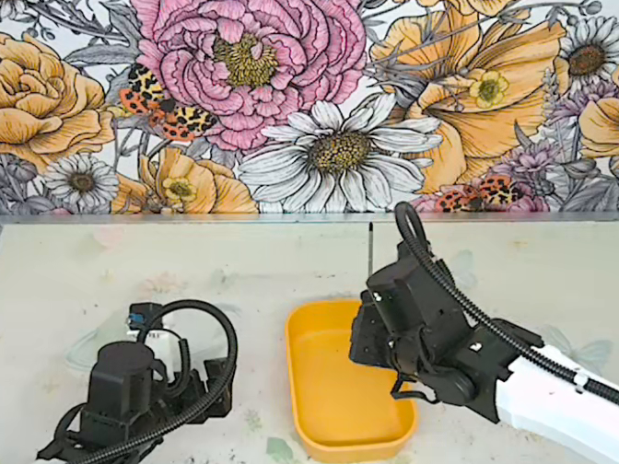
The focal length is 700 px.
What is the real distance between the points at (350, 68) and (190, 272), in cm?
41.5
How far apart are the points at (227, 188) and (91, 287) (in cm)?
29.1
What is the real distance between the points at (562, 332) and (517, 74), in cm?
40.5
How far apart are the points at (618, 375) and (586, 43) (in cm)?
49.2
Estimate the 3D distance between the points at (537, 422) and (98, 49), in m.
0.807
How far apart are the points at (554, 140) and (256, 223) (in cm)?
52.7
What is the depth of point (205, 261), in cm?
118.9
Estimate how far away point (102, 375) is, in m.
0.672
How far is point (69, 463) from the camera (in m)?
0.635
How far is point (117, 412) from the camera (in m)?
0.678
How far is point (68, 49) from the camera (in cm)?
103.0
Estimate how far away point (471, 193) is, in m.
1.252
